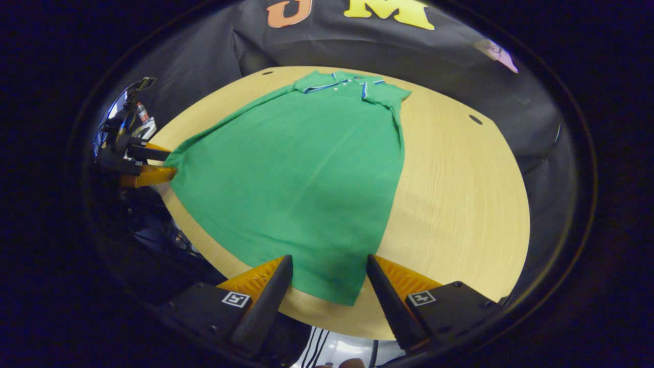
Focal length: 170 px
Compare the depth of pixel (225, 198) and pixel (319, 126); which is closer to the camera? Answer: pixel (225, 198)
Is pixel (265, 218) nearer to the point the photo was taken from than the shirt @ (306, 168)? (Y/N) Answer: Y
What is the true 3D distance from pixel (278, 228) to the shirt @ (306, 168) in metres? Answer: 0.093
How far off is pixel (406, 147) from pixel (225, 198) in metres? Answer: 0.279
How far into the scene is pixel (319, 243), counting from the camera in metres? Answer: 0.155
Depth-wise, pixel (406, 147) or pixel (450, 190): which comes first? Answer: pixel (450, 190)
